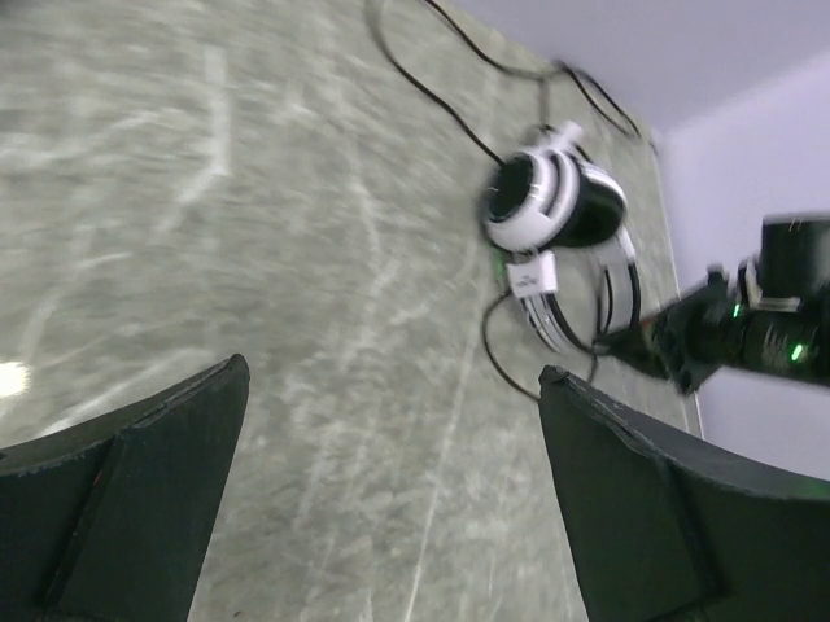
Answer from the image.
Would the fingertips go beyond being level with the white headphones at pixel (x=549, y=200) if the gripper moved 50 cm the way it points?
Yes.
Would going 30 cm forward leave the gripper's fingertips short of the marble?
No.
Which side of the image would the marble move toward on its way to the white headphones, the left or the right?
right
